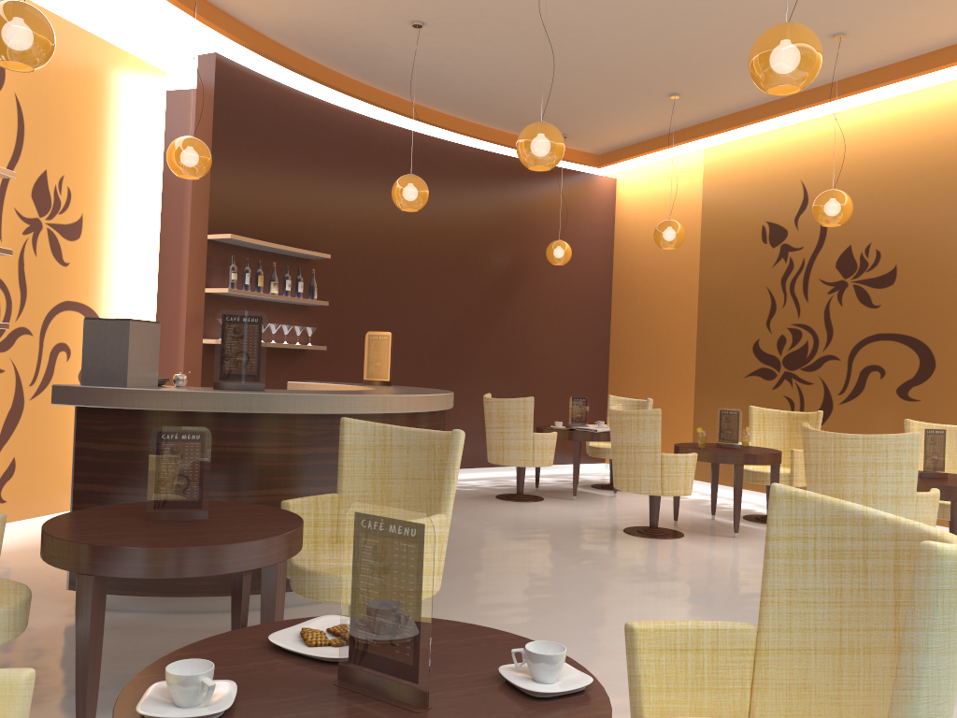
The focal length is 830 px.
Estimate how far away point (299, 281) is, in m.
7.66
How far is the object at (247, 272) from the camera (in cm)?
712.3
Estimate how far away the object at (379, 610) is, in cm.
148.3
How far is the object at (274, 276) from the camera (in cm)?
742.8
